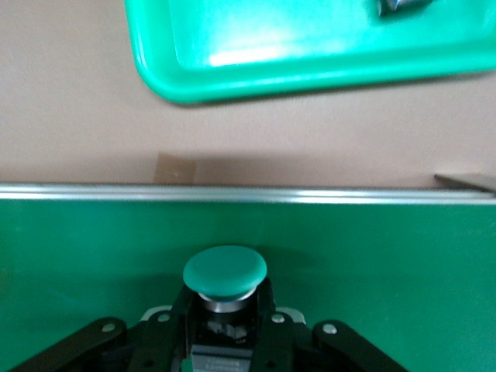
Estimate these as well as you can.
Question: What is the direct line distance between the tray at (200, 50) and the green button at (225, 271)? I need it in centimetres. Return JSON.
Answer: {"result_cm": 14.8}

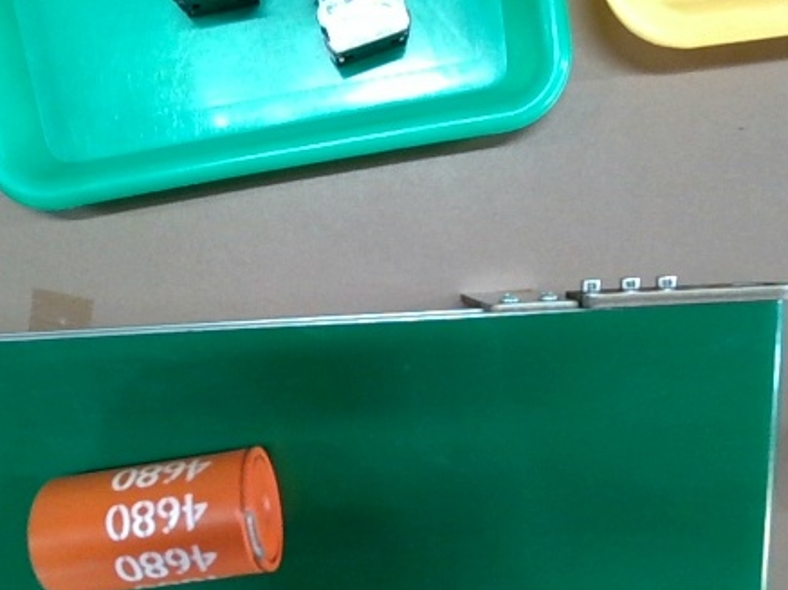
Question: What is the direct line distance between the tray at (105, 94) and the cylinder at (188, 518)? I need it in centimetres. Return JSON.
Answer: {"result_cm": 19.9}

